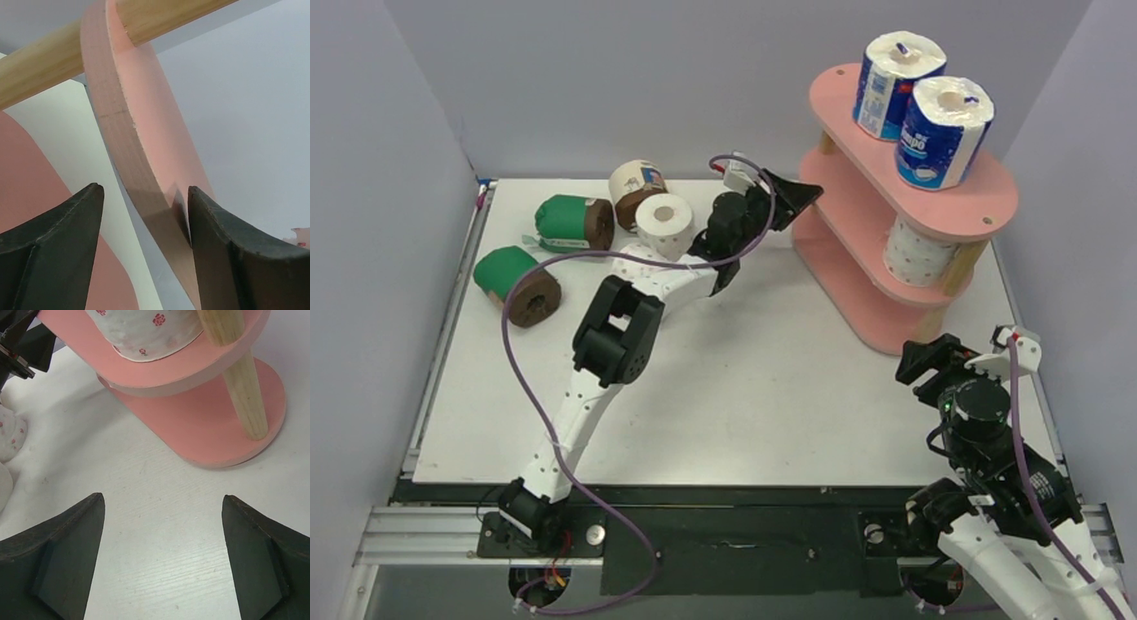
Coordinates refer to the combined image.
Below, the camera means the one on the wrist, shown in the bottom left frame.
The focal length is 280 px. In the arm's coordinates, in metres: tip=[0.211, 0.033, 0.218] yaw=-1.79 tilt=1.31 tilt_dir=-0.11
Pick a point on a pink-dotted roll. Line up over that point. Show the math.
Pink-dotted roll: pixel (145, 326)
Going straight down, the gripper lands at: (237, 548)
Error right in the picture ~ -0.013 m
Error up in the picture ~ 0.133 m
Picture right, in the arm's axes = (cos(yaw), sin(yaw)) = (cos(-1.79), sin(-1.79)) = (-0.217, -0.976)
Picture up, in the arm's axes = (-sin(yaw), cos(yaw)) = (0.976, -0.217)
Move = error right * picture right + error up * picture up = -0.013 * (-0.217, -0.976) + 0.133 * (0.976, -0.217) = (0.133, -0.016) m
New position = tip + move = (0.211, 0.033) + (0.133, -0.016) = (0.344, 0.017) m
Length of the move = sqrt(0.133**2 + (-0.016)**2) = 0.134 m
Lined up before the move (within 0.02 m)? 0.134 >= 0.02, so no
